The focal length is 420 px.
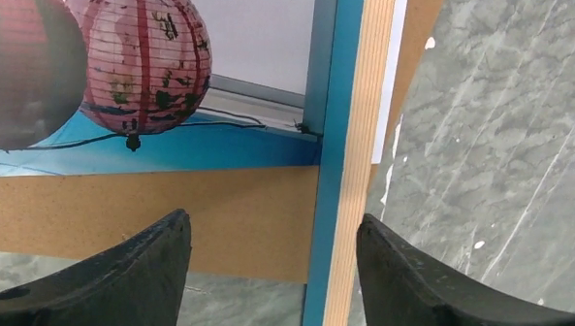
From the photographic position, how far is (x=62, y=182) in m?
0.161

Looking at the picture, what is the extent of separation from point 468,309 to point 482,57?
195mm

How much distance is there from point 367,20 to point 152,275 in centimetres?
12.3

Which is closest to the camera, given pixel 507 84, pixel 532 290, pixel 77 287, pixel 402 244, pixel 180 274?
pixel 77 287

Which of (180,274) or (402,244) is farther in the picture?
(180,274)

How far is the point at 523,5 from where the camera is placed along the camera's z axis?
226 mm

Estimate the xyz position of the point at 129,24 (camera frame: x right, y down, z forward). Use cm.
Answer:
(-5.8, -5.0, 15.3)

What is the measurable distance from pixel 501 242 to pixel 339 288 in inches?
5.71

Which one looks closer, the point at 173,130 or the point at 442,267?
the point at 442,267

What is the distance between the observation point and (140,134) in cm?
16.6

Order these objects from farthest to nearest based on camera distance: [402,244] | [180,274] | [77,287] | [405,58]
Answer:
[405,58] → [180,274] → [402,244] → [77,287]

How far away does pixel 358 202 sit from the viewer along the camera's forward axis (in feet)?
0.626

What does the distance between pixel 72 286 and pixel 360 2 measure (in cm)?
14.1

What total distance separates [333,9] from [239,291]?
142mm

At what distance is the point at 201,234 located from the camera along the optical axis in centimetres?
19.0

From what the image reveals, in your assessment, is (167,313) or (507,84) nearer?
(167,313)

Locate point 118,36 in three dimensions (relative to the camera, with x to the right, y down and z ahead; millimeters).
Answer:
(-61, -46, 153)

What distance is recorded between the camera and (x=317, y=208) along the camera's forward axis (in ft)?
0.667

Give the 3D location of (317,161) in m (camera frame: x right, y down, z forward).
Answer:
(0.014, -0.001, 0.201)

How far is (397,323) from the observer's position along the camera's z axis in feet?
0.309

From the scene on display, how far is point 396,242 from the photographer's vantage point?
0.111 m

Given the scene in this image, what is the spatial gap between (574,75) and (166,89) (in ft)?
0.814

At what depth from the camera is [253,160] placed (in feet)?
0.618
